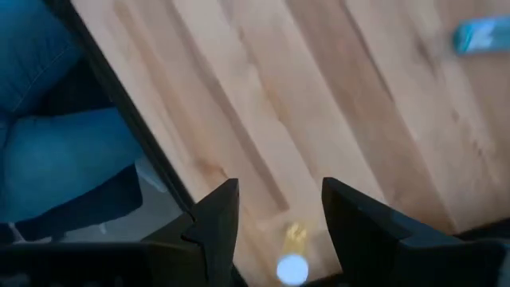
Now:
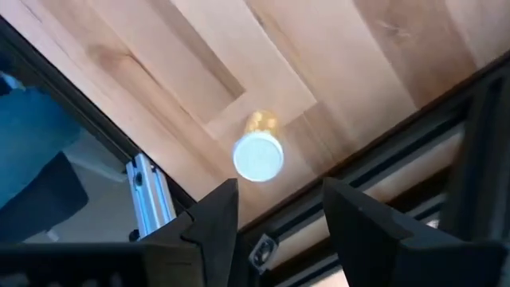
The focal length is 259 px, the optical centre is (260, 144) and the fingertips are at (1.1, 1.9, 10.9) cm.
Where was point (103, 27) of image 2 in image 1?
[209, 150]
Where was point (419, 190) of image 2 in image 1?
out of view
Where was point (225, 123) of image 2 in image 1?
[272, 225]
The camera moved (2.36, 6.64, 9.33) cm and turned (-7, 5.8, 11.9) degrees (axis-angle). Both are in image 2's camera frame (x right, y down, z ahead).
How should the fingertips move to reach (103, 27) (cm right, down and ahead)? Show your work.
In image 1: (209, 150)
Lens distortion: small
Corrected for the turn = (209, 150) rotated by (7, -5.8, -11.9) degrees = (180, 132)
Disparity in y = 132 − 27 = 105 px
Pixels from centre = 132 − 144 = -12 px
Depth = (focal length × move down − pixels from centre × move ahead) ÷ disparity = (259 × 6.64 − (-12) × 9.33) ÷ 105 = (1719.76 − (-111.96)) ÷ 105 = 1831.72 ÷ 105 = 17.4 cm
Right of the camera ≈ -10.8 cm
Down from the camera ≈ -8.0 cm
Offset = (right, down, depth) − fingertips = (-10.8, -8.0, 17.4) − (1.1, 1.9, 10.9) = (-11.9, -9.9, 6.5) cm
Between the fingers? no
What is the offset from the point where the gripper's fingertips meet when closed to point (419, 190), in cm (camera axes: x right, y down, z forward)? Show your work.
In image 1: out of view, so can't triangulate
Depth ≈ 19.2 cm
Right of the camera = (x − centre x) × depth ÷ focal length = (419 − 260) × 19.2 ÷ 259 = 11.8 cm
Down from the camera = (y − centre y) × depth ÷ focal length = (190 − 144) × 19.2 ÷ 259 = 3.4 cm
Offset = (right, down, depth) − fingertips = (11.8, 3.4, 19.2) − (1.1, 1.9, 10.9) = (10.7, 1.5, 8.3) cm
Between the fingers? no
